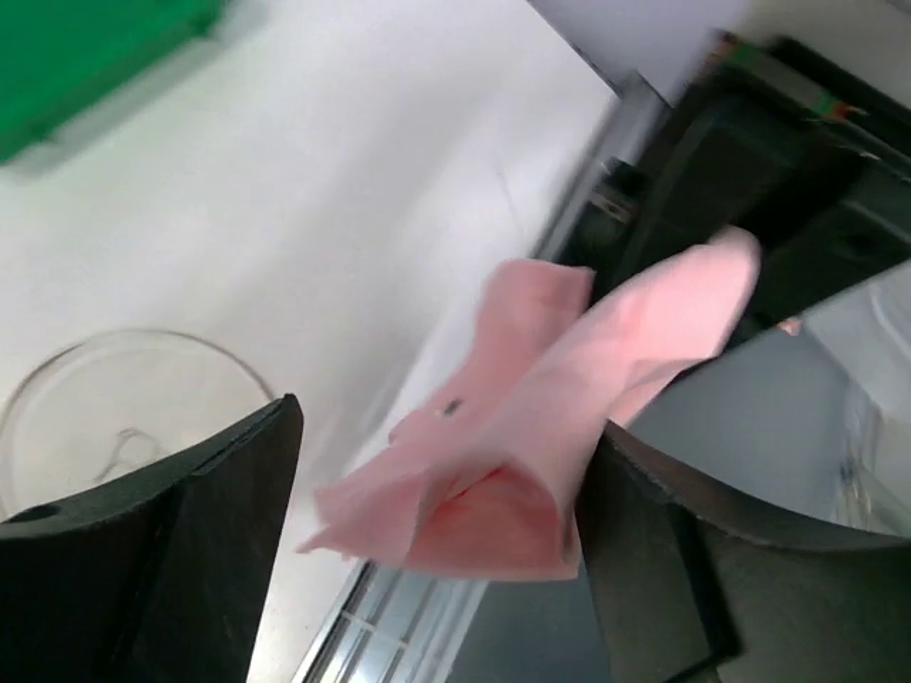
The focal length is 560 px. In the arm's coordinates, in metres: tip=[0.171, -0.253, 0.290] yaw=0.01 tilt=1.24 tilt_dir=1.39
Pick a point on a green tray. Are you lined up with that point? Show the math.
Green tray: at (67, 50)
Going straight down, the gripper lands at: (256, 477)
Error right in the picture ≈ -0.163 m
Error up in the picture ≈ 0.284 m
Picture right, in the arm's axes = (cos(yaw), sin(yaw)) = (cos(0.01), sin(0.01)) = (1.000, 0.010)
Picture up, in the arm's axes = (-sin(yaw), cos(yaw)) = (-0.010, 1.000)
Move = error right × picture right + error up × picture up = -0.163 × (1.000, 0.010) + 0.284 × (-0.010, 1.000) = (-0.166, 0.282) m
Target = tip + move = (0.171, -0.253) + (-0.166, 0.282) = (0.005, 0.029) m
Distance to move = √((-0.166)² + 0.282²) = 0.327 m
Lined up (within 0.02 m)? 0.327 ≥ 0.02, so no
